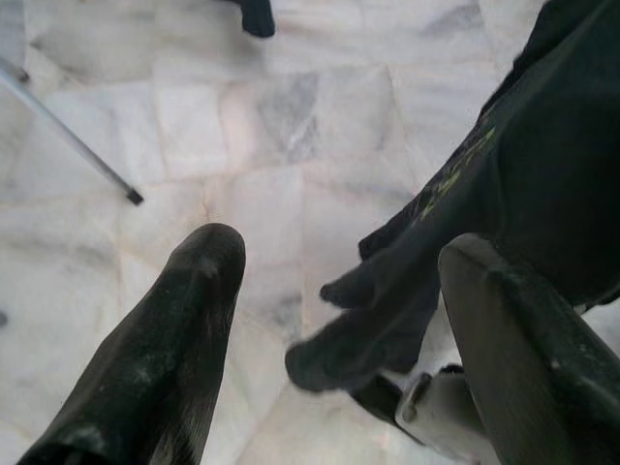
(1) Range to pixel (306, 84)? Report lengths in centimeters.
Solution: 92
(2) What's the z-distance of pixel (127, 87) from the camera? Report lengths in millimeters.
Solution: 909
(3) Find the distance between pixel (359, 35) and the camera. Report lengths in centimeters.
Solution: 97
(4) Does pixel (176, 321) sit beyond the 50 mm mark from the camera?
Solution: yes
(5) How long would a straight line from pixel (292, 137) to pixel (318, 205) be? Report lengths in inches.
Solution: 7
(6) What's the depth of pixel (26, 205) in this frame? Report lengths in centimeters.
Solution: 82
